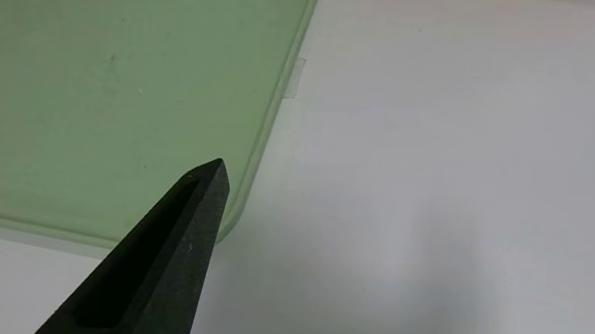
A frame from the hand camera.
viewer distance to the spot at pixel [62, 112] (metres) = 0.304
camera-to-spot at pixel [352, 157] distance (metres) = 0.270
closer to camera (the spot at pixel [566, 155] vs the spot at pixel [15, 15]) = spot at pixel [566, 155]
the spot at pixel [32, 62] depth (from camera) (metres) = 0.326
